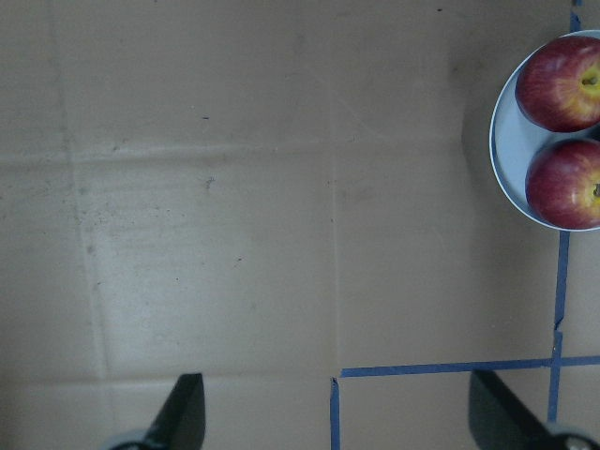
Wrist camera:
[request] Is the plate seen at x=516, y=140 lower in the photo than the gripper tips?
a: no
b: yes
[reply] a
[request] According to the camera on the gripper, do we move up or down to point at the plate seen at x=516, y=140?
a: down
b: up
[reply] b
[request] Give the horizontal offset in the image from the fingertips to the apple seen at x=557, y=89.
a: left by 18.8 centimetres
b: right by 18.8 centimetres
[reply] b
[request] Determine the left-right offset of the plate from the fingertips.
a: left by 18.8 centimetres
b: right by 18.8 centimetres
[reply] b
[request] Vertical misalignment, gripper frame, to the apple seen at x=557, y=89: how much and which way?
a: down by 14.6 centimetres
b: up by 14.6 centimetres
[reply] b
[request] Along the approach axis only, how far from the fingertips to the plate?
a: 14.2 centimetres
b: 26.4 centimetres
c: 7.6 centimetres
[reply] b
